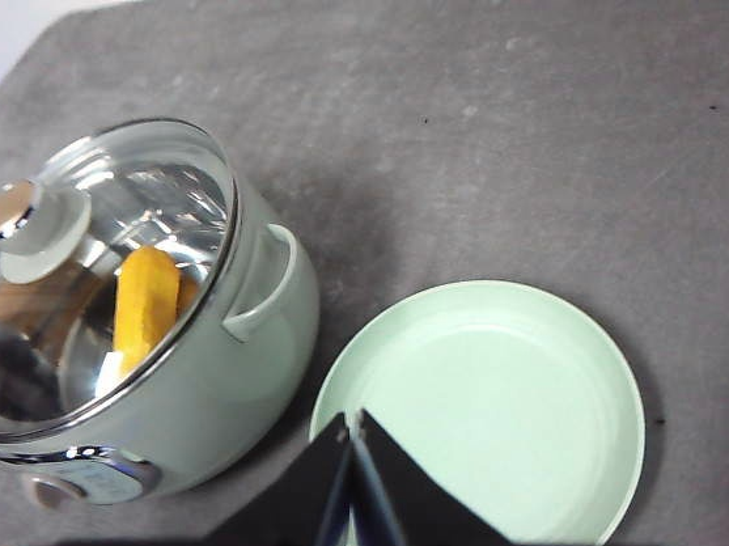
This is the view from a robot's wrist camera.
**Question:** Which way, right or left, would I slide the gripper in a photo edit to move it toward the lid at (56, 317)?
**Answer:** left

**Question:** Which half of the photo would you search to find the shiny steel pot bowl at (24, 334), right or left?
**Answer:** left

